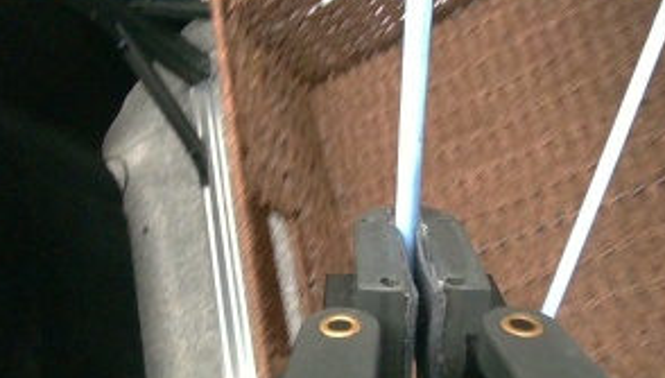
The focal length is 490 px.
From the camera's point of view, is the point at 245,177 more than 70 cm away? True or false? false
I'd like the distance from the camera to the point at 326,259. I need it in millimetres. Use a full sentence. The camera sees the point at 326,259 at a depth of 316 mm.
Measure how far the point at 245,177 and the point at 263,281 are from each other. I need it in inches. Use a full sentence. The vector from the point at 245,177 to the point at 263,281 has a length of 2.4 in.
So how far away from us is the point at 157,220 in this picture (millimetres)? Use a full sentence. Seen from the camera, the point at 157,220 lies at a depth of 1201 mm.
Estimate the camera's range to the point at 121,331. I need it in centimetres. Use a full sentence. The point at 121,331 lies at roughly 107.2 cm from the camera.
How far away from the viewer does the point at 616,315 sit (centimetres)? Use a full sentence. From where the picture was taken, the point at 616,315 is about 25.7 cm away.
